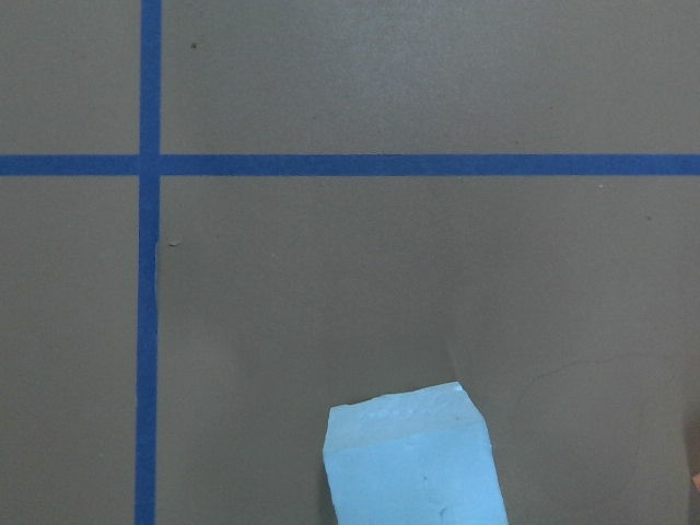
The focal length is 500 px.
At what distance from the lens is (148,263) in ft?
0.793

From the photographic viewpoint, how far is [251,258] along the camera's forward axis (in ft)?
0.793

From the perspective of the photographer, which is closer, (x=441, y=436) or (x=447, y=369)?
(x=441, y=436)

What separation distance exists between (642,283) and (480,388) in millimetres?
92

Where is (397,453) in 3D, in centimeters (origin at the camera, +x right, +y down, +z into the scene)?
(1.7, 7.0, 18.2)

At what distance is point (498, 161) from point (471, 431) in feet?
0.417

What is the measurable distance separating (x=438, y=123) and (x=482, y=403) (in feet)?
0.445

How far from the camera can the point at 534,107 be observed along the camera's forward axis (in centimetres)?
24.1

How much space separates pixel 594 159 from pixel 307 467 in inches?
7.93

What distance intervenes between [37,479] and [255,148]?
19.1 centimetres

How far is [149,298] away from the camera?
242 mm

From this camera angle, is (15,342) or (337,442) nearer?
(337,442)

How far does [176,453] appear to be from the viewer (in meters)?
0.242

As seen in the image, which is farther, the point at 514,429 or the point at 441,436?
the point at 514,429

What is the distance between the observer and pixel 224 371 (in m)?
0.242

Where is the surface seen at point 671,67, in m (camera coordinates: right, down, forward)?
(0.154, -0.093, 0.240)

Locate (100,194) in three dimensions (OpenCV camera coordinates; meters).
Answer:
(-0.120, -0.032, 0.242)

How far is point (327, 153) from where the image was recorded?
0.241m

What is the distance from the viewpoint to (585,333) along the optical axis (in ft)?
0.791

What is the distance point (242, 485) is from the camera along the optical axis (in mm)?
242

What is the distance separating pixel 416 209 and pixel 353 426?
103 millimetres
